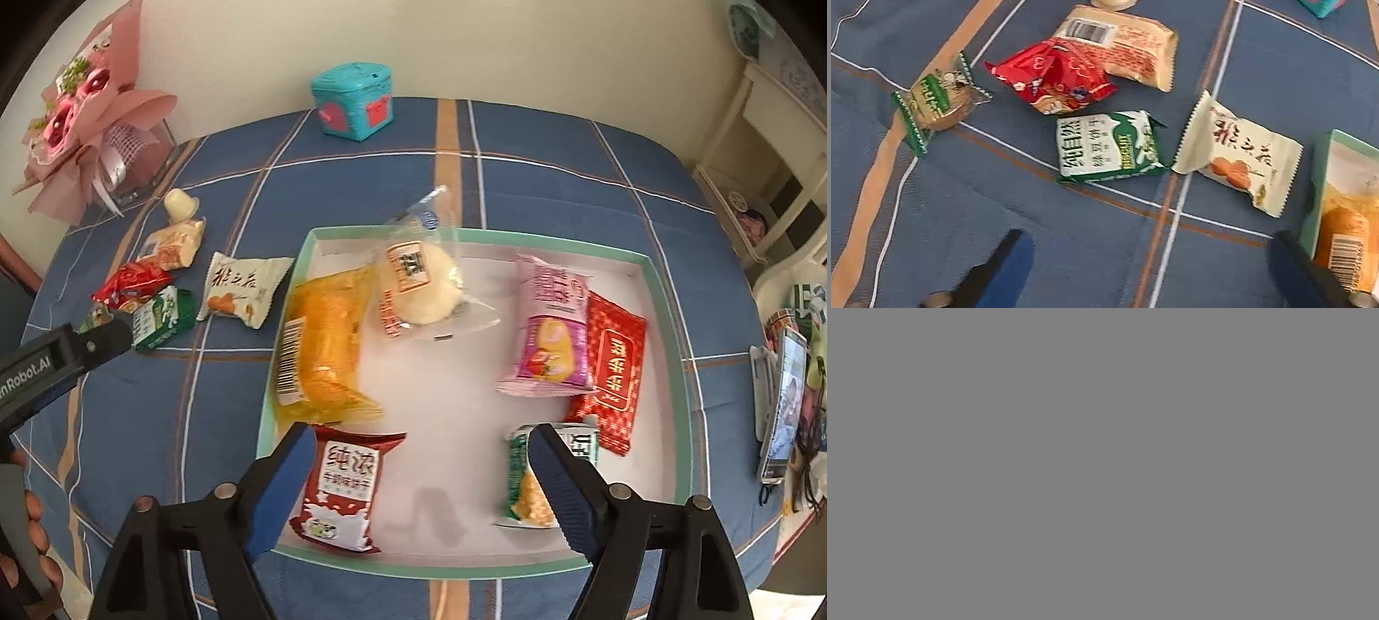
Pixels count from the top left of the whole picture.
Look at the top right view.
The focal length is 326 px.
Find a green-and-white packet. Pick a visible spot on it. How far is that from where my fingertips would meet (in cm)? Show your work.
Where the fingertips would meet: at (1147, 230), depth ≈ 13.1 cm
Green-and-white packet: at (1107, 147), depth ≈ 20.4 cm
Ahead = object depth - fingertip depth = 20.4 - 13.1 = 7.3 cm
Right of the fingertips ≈ -2.5 cm
Down from the fingertips ≈ -3.3 cm
Total distance = sqrt(ahead^2 + right^2 + down^2) = sqrt(7.3^2 + (-2.5)^2 + (-3.3)^2) = 8.4 cm
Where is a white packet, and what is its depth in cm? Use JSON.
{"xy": [1238, 161], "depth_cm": 22.0}
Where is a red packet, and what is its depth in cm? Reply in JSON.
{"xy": [1051, 76], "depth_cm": 19.6}
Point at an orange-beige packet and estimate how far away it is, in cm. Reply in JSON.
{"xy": [1125, 45], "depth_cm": 22.8}
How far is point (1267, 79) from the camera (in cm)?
27.3
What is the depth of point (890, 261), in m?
0.171
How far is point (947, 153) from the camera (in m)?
0.211
